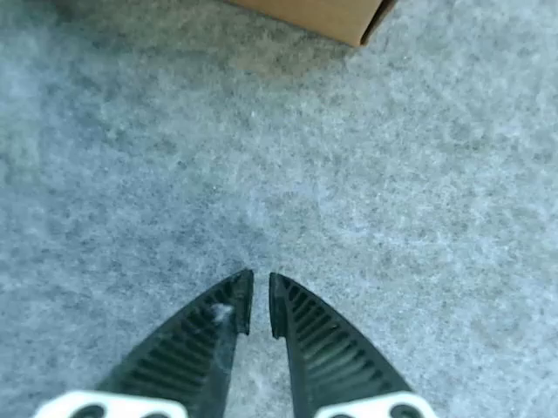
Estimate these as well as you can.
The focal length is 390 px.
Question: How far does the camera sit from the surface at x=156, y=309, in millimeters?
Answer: 128 mm

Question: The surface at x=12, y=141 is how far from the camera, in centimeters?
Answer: 12.9 cm

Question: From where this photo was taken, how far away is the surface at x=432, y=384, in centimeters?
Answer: 13.6 cm

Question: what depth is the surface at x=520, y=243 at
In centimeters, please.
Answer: 14.5 cm

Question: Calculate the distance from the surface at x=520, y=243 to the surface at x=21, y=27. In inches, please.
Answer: 7.5 in

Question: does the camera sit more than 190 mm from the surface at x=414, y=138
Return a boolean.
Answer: False

